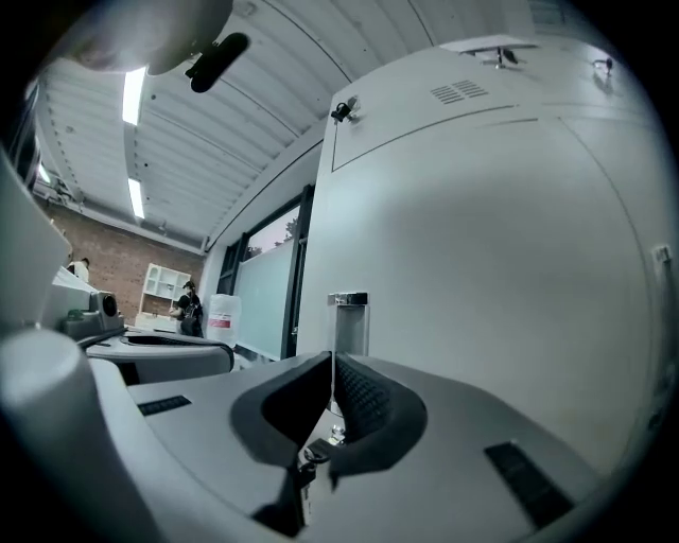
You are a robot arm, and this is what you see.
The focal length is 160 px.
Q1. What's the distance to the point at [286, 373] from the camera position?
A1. Close to 7.4 cm.

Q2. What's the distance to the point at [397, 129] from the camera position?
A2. Close to 15.4 cm.

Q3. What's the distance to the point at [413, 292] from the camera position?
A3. Close to 10.5 cm.

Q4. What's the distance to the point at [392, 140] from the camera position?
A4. Close to 15.5 cm.

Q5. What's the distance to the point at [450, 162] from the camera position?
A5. Close to 10.7 cm.

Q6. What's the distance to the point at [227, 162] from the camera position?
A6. Close to 151.2 cm.

